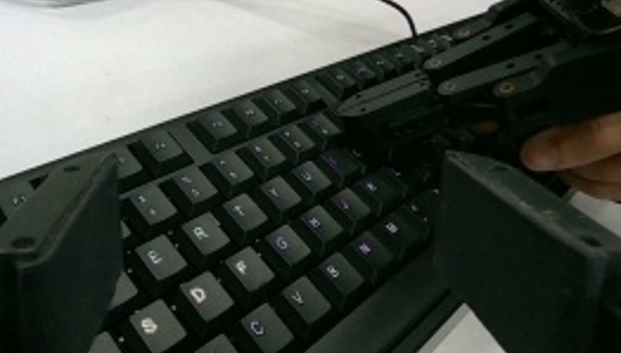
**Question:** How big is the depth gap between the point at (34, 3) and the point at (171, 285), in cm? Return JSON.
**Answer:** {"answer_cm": 10.0}

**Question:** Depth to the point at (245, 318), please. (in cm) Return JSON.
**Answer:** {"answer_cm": 16.2}

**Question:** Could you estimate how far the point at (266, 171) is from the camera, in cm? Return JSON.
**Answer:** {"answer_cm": 20.7}

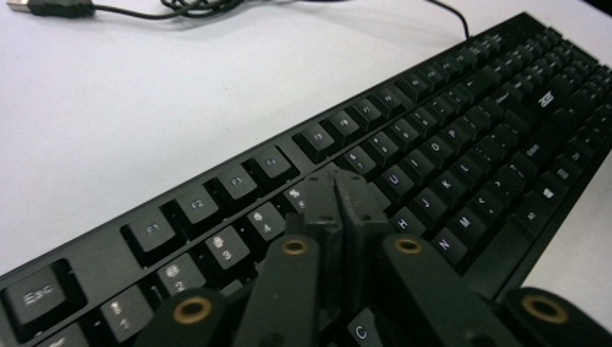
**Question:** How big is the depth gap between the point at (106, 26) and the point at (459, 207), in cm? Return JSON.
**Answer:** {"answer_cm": 4.3}

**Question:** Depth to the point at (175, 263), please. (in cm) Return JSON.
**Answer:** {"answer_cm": 11.3}

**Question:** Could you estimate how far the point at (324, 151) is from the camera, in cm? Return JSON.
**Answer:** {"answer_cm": 15.4}

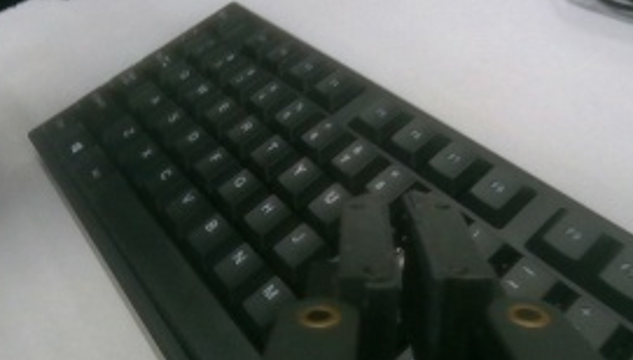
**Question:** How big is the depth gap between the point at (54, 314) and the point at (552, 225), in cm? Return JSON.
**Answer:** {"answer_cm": 4.9}

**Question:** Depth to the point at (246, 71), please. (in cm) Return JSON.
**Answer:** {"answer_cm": 23.7}

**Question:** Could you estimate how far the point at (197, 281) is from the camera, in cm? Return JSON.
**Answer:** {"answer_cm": 17.2}

